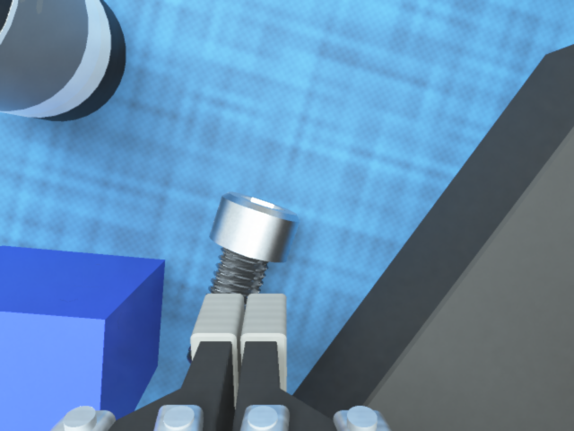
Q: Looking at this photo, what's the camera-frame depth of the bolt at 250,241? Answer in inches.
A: Its depth is about 5.1 inches.
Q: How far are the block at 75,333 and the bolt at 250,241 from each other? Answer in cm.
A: About 5.0 centimeters, straight-line.
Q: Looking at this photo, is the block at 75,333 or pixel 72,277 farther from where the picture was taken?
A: Probably pixel 72,277.
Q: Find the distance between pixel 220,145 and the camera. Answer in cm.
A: Somewhere near 15.0 centimeters.
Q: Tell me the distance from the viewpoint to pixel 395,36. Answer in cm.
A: It's roughly 14.9 centimeters from the lens.
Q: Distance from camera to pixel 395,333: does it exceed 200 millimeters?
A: nope
